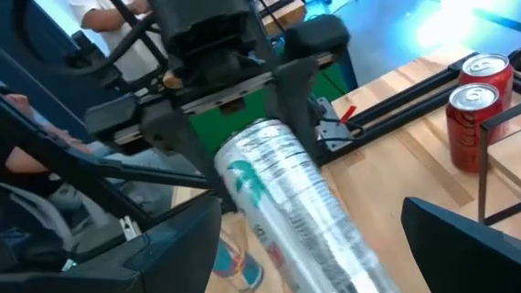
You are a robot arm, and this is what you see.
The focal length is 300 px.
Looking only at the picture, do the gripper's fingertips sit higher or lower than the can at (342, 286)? higher
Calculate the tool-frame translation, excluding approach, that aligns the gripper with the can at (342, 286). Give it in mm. 17 right, 61 down
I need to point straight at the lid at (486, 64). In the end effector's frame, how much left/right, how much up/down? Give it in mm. 262 right, 39 up
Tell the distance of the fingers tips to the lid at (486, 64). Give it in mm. 430
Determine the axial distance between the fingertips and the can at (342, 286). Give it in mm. 29
